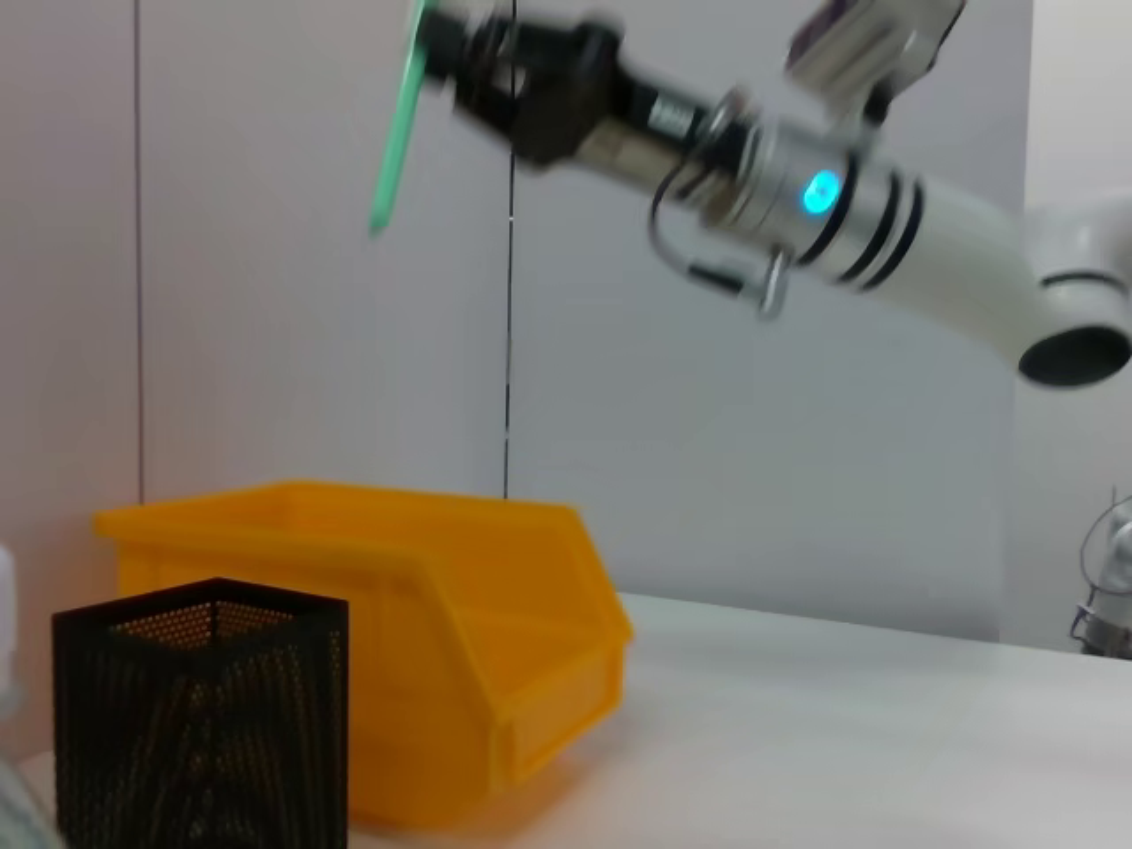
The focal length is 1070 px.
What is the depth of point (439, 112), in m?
0.815
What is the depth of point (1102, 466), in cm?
217.9
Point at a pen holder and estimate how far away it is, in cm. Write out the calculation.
Pixel: (195, 717)
Edge pixels: (55, 713), (347, 713)
Size in pixels = 347 - 55 = 292 px
Real size ≈ 9.5 cm
Distance from the camera = focal length * real size / size in pixels = 1070 * 9.5 / 292 = 34.8 cm
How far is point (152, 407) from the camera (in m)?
0.580
